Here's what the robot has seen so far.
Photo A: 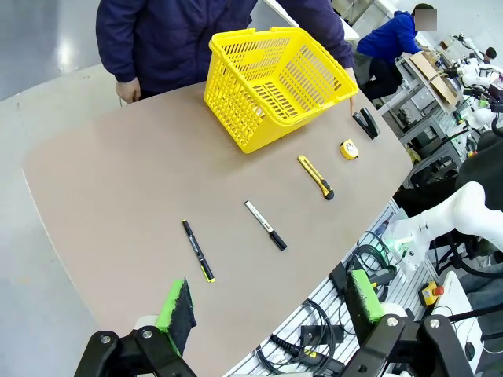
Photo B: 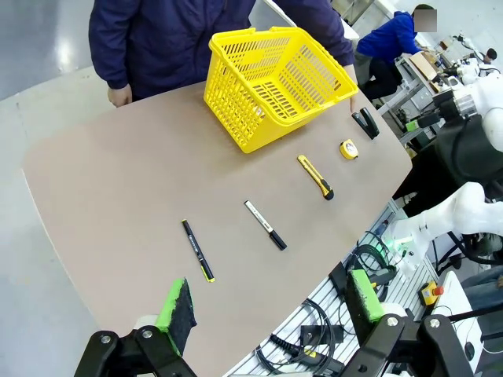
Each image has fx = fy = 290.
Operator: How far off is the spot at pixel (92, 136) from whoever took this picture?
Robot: 53.7 cm
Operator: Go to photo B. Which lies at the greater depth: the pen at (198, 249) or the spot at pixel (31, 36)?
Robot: the spot at pixel (31, 36)
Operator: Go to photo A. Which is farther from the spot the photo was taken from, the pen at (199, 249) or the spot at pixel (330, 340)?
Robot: the spot at pixel (330, 340)
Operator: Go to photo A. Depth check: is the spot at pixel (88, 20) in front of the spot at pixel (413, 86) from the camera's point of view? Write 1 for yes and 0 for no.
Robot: 1
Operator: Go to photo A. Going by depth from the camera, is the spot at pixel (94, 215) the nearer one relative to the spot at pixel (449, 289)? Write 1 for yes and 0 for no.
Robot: 1
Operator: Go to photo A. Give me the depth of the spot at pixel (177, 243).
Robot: 53.5 cm
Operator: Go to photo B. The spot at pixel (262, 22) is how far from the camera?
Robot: 143.1 cm
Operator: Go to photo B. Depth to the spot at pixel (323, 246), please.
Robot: 68.2 cm
